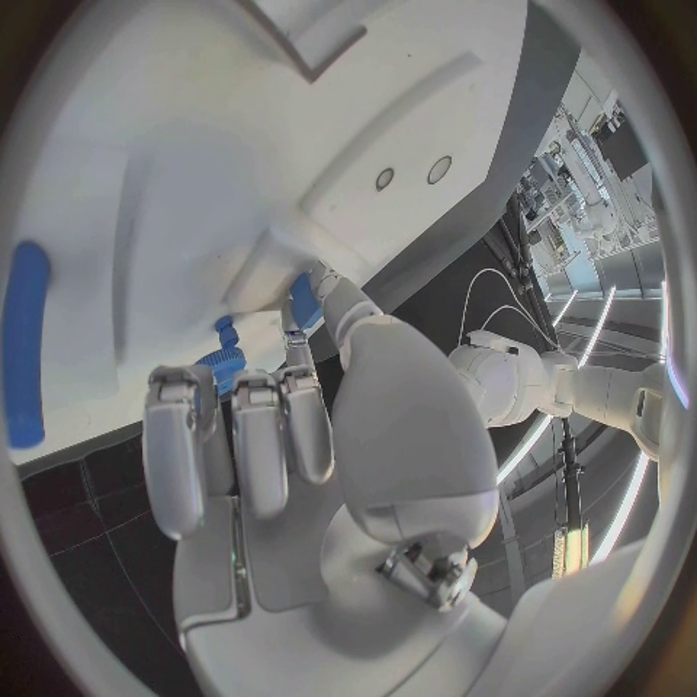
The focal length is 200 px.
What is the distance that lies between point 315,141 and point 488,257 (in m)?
0.714

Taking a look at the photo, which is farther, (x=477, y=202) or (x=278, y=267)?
(x=477, y=202)

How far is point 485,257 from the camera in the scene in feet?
1.739

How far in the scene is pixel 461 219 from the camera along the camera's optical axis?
23.7 cm

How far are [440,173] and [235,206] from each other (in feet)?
0.445

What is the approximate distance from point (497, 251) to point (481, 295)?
0.135m

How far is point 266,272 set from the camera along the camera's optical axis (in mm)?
106

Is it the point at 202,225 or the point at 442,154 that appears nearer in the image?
the point at 202,225

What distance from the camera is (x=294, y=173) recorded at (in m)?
0.069

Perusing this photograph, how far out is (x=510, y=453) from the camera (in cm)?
86.6

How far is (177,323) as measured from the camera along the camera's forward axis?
0.304 ft

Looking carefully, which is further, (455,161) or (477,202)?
(477,202)

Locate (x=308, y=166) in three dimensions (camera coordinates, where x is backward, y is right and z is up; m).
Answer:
(-0.070, -0.014, 0.063)

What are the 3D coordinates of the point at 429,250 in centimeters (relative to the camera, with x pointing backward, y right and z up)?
(-28.2, 14.0, 12.7)

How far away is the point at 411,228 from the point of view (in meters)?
0.171

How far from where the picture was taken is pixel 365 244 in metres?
0.146

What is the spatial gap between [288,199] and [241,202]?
22mm

